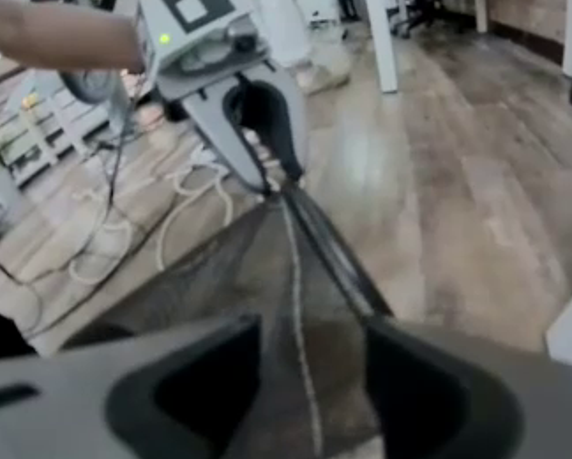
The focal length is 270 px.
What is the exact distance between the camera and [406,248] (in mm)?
383

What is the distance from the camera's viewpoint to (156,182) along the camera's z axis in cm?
88.2

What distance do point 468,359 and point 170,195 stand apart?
2.717 ft

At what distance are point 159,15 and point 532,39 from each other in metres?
1.608

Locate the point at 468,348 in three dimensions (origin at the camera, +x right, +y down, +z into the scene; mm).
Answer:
(55, 39, 68)

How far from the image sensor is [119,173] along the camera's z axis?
1.112 meters

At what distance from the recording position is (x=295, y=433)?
0.263m

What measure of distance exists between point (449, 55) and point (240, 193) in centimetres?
129.6

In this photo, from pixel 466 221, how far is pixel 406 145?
0.917ft

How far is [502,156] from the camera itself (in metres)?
0.433

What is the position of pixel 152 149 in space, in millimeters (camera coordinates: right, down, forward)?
(-674, -384, 1212)

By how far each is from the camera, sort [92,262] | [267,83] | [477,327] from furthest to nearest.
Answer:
[92,262] → [477,327] → [267,83]

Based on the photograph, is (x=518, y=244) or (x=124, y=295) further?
(x=124, y=295)

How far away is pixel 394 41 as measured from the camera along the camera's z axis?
155.2 centimetres

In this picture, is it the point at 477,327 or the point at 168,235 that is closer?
the point at 477,327

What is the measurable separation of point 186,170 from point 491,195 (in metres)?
0.859

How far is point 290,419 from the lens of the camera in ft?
0.908

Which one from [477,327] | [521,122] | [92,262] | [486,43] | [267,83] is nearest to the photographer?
[267,83]

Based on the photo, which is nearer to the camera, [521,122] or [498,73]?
[521,122]

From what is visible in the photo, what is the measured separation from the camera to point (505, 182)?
1.271ft

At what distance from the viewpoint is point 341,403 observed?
0.272m

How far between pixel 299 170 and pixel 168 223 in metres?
0.544

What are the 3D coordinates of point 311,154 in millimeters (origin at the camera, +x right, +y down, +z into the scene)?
(68, -202, 684)
